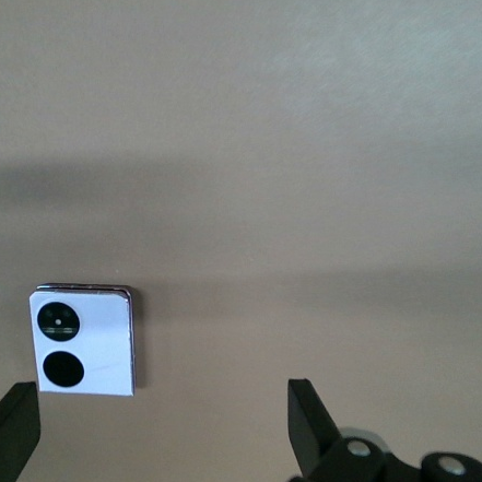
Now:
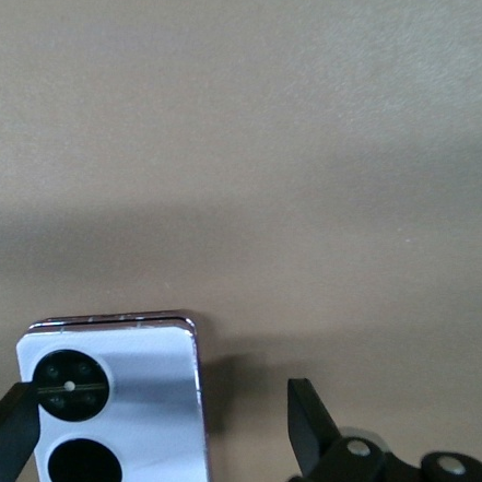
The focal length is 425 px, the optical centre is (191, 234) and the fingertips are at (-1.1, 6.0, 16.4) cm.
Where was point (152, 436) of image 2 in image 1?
[102, 353]
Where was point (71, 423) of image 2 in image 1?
[57, 342]
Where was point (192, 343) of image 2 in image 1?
[127, 305]
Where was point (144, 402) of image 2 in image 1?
[99, 334]
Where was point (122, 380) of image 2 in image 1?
[87, 321]
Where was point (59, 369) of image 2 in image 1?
[53, 312]
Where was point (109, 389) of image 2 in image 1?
[80, 326]
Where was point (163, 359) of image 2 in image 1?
[110, 312]
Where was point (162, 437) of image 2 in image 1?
[107, 354]
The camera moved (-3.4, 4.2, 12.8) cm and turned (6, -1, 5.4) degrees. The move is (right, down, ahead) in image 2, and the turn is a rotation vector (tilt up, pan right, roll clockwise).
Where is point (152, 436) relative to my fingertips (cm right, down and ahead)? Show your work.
Same point in image 1: (102, 353)
Lens distortion: small
Without the rotation = (102, 353) rotated by (-6, 1, -5.4) degrees = (121, 410)
Parallax in x = 121 - 152 = -31 px
Pixels from centre = 121 - 191 = -70 px
Depth = (focal length * move right - pixels from centre * move ahead) / parallax = (425 * (-3.4) - (-70) * 12.8) / (-31) = (-1445 - (-896)) / (-31) = -549 / (-31) = 17.7 cm
Right of the camera = (x - centre x) * depth / focal length = (152 - 191) * 17.7 / 425 = -1.6 cm
Down from the camera = (y - centre y) * depth / focal length = (436 - 234) * 17.7 / 425 = 8.4 cm
From the fingertips = (right, down, depth) - fingertips = (-1.6, 8.4, 17.7) - (-1.1, 6.0, 16.4) = (-0.5, 2.4, 1.3) cm
If I closed now, would that point be between the fingertips? no
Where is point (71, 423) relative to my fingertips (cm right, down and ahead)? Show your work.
Same point in image 1: (57, 342)
Lens distortion: small
Without the rotation = (57, 342) rotated by (-6, 1, -5.4) degrees = (74, 402)
Parallax in y = 402 - 423 = -21 px
Pixels from centre = 402 - 234 = 168 px
Depth = (focal length * move down - pixels from centre * move ahead) / parallax = (425 * 4.2 - 168 * 12.8) / (-21) = (1785 - 2150.4) / (-21) = -365.4 / (-21) = 17.4 cm
Right of the camera = (x - centre x) * depth / focal length = (71 - 191) * 17.4 / 425 = -4.9 cm
Down from the camera = (y - centre y) * depth / focal length = (423 - 234) * 17.4 / 425 = 7.7 cm
From the fingertips = (right, down, depth) - fingertips = (-4.9, 7.7, 17.4) - (-1.1, 6.0, 16.4) = (-3.8, 1.7, 1.0) cm
If I closed now, would that point be between the fingertips? no
